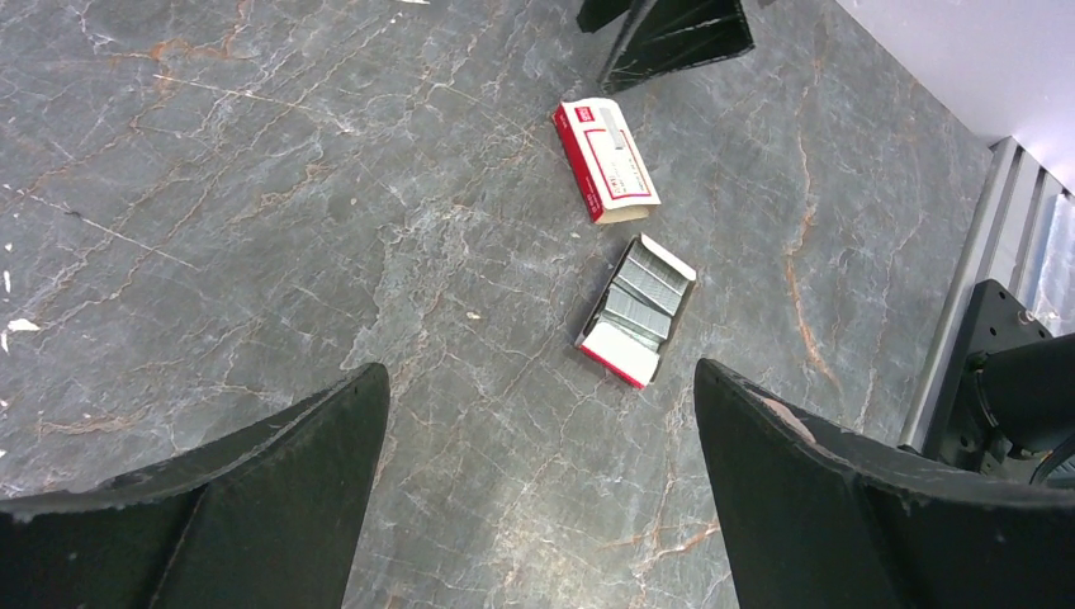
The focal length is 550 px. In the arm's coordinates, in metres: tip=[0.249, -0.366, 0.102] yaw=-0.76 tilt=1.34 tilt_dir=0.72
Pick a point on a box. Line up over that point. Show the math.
Box: pixel (614, 180)
Spot straight below the gripper: (466, 440)
Offset right in the image ≈ 0.065 m
Offset up in the image ≈ 0.132 m
Image right, in the arm's axes = (cos(yaw), sin(yaw)) = (cos(-0.76), sin(-0.76)) = (0.725, -0.689)
Image up, in the arm's axes = (-sin(yaw), cos(yaw)) = (0.689, 0.725)
Move = offset right × image right + offset up × image up = 0.065 × (0.725, -0.689) + 0.132 × (0.689, 0.725) = (0.138, 0.051) m
Target = tip + move = (0.249, -0.366) + (0.138, 0.051) = (0.387, -0.315) m
Distance to move = √(0.138² + 0.051²) = 0.147 m
Lined up before the move (within 0.02 m)? 0.147 ≥ 0.02, so no
